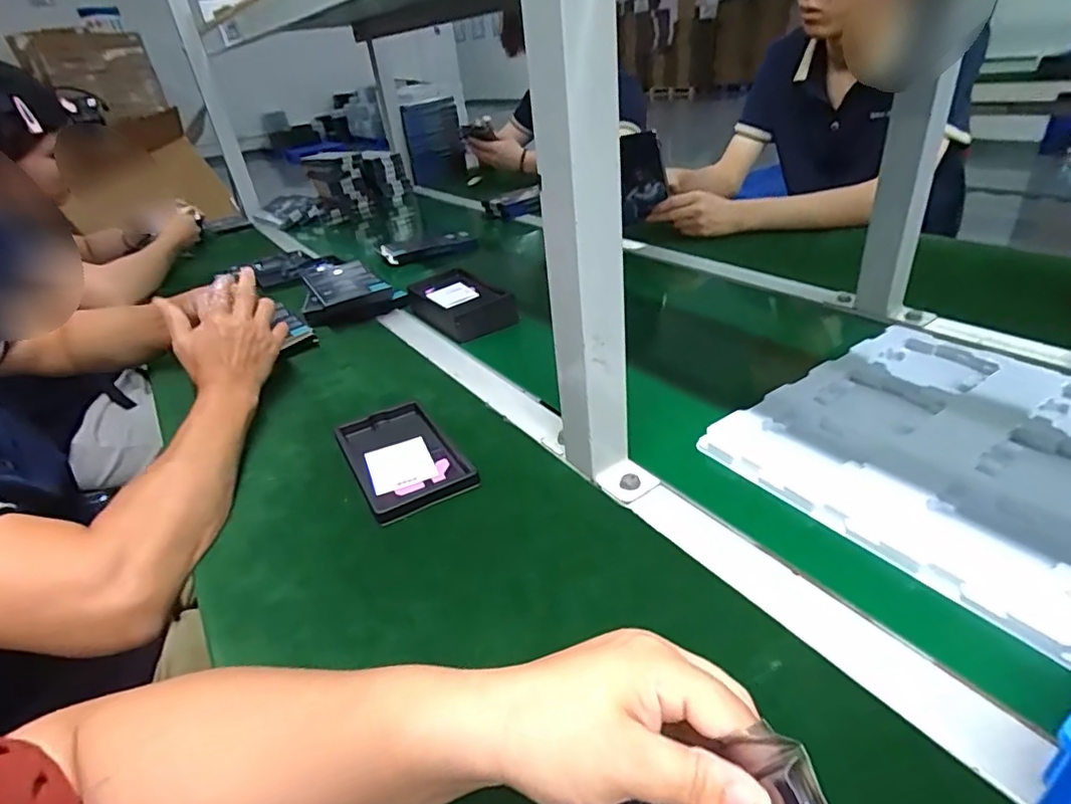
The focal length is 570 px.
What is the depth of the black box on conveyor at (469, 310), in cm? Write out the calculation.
Opposite edges: (408, 306), (516, 306)
True size ≈ 15.4 cm
Size in the image = 516 − 408 = 108 px
Depth = focal length × true size / size in the image = 570 × 15.4 / 108 = 81.3 cm
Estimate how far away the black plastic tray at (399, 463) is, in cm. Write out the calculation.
Opposite edges: (369, 506), (471, 463)
True size ≈ 10.4 cm
Size in the image = √((471 − 369)² + (506 − 463)²) = 111 px
Depth = focal length × true size / size in the image = 570 × 10.4 / 111 = 53.4 cm
